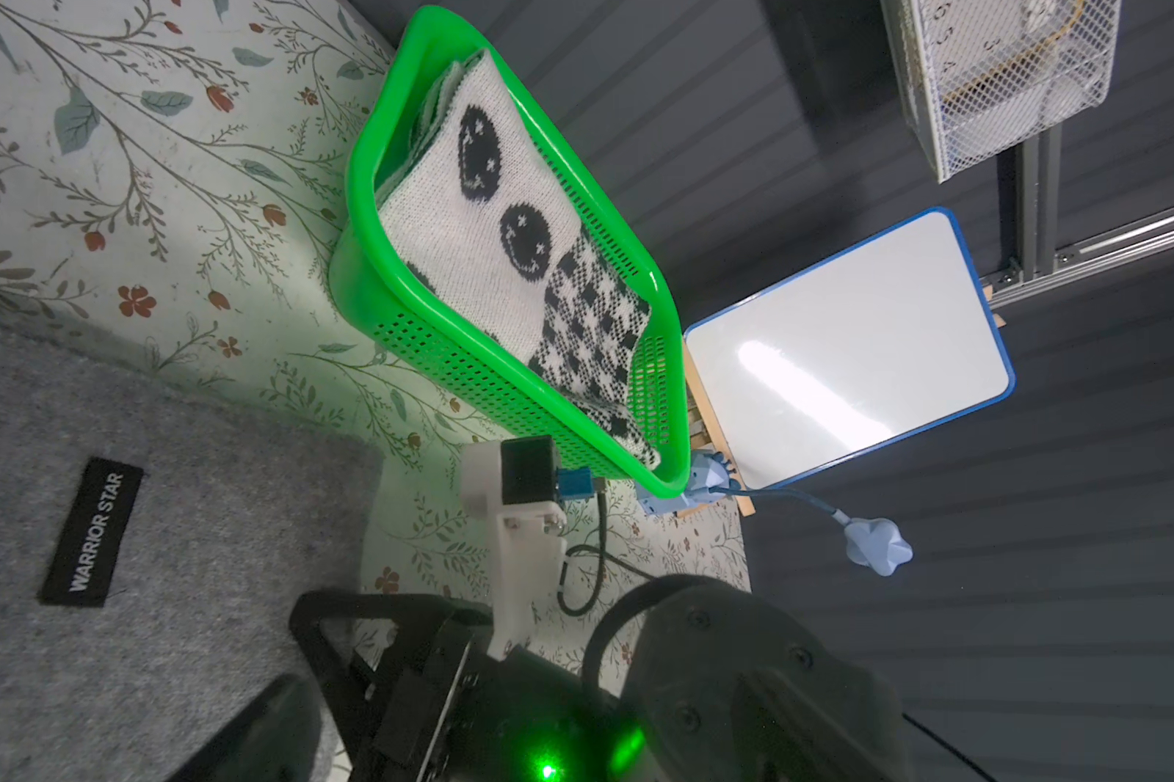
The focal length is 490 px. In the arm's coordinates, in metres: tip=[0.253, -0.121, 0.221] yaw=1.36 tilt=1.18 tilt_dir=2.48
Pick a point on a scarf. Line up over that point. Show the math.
Scarf: at (480, 227)
Going straight down, the gripper lands at: (210, 704)
Offset right in the image ≈ 0.099 m
Offset up in the image ≈ 0.312 m
Image right, in the arm's axes = (cos(yaw), sin(yaw)) = (cos(1.36), sin(1.36)) = (0.209, 0.978)
Image up, in the arm's axes = (-sin(yaw), cos(yaw)) = (-0.978, 0.209)
Move = offset right * image right + offset up * image up = 0.099 * (0.209, 0.978) + 0.312 * (-0.978, 0.209) = (-0.284, 0.162) m
Goal = tip + move = (0.253, -0.121) + (-0.284, 0.162) = (-0.031, 0.041) m
Length of the move = sqrt((-0.284)^2 + 0.162^2) = 0.327 m
Lined up to begin with (within 0.02 m)? 0.327 >= 0.02, so no
